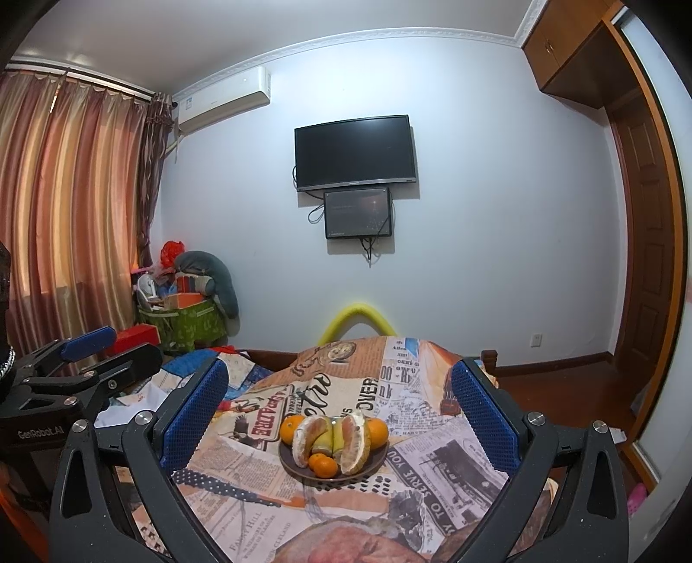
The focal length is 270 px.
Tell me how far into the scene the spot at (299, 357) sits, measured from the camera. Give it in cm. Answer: 103
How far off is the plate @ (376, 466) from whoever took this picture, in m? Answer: 0.38
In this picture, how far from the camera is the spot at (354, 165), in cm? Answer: 147
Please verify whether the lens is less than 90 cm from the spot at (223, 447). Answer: Yes.
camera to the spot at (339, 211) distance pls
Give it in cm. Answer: 154
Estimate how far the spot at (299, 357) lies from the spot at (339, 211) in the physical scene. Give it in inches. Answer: 35
